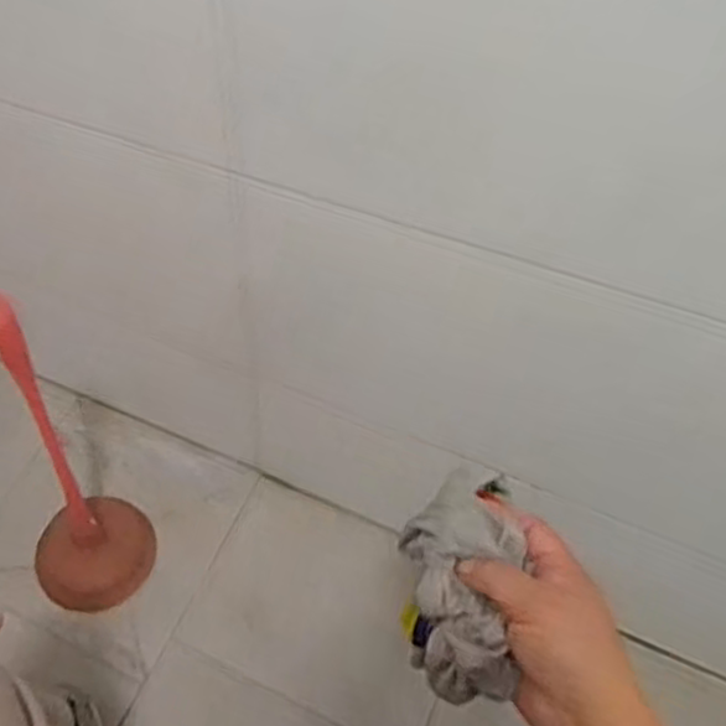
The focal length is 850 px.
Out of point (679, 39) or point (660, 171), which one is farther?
point (660, 171)

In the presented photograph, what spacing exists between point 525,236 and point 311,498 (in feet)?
1.602

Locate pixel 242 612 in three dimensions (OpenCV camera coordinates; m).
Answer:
(-0.144, 0.289, 1.000)

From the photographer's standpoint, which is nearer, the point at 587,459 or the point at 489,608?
the point at 489,608

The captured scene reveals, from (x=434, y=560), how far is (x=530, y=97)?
0.338 metres

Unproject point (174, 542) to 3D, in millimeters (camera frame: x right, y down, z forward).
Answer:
(-232, 218, 1029)

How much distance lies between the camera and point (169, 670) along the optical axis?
3.156ft

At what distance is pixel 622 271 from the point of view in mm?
693

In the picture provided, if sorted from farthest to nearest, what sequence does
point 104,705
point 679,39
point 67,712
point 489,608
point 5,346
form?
point 104,705
point 67,712
point 5,346
point 679,39
point 489,608

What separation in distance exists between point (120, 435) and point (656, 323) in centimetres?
70.0

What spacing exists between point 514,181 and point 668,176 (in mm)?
111

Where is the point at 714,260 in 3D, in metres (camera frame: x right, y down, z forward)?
(0.248, -0.075, 0.646)

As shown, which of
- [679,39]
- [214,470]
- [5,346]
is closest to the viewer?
[679,39]

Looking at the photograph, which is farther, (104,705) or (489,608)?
(104,705)

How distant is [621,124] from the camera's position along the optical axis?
61.5cm

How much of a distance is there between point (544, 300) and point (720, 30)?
262 millimetres

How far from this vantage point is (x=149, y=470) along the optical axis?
42.71 inches

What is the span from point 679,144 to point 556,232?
12.0 cm

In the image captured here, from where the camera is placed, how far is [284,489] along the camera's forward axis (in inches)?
42.20

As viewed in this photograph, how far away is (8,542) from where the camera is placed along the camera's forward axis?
1.012 metres

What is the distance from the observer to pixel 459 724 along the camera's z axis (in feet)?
2.976

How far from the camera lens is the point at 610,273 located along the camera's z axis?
0.699 meters

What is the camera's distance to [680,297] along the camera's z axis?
2.232 feet
